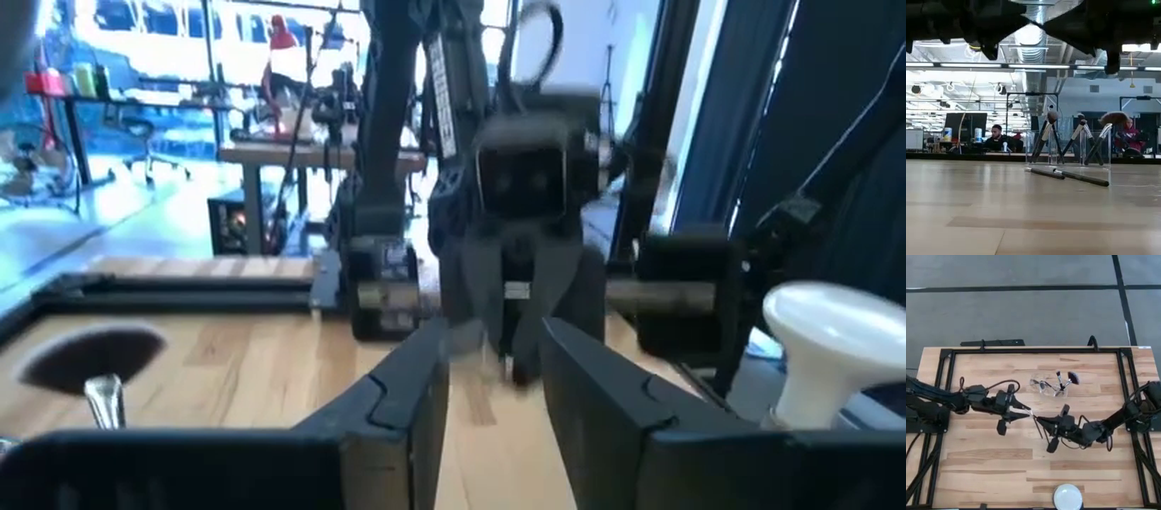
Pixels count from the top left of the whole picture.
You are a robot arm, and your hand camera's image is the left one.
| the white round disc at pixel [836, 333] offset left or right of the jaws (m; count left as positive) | -0.225 |
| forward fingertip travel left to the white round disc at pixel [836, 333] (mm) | 153 |
